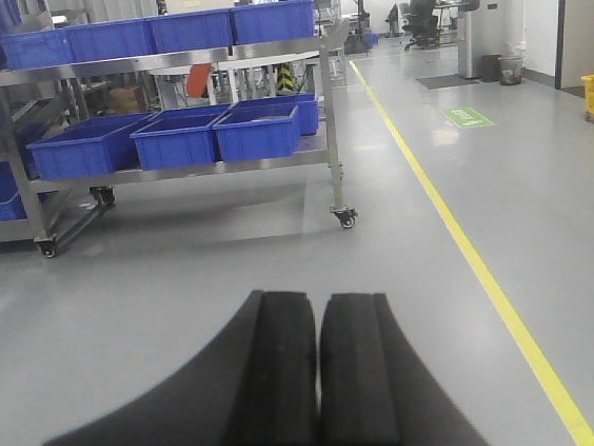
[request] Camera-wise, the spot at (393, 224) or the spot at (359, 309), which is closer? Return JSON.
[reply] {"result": "spot at (359, 309)"}
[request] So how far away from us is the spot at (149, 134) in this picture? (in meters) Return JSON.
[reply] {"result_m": 2.22}
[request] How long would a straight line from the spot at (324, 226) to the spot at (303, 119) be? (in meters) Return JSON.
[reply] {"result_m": 0.56}
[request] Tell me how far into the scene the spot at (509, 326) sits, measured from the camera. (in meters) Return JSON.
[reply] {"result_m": 1.62}
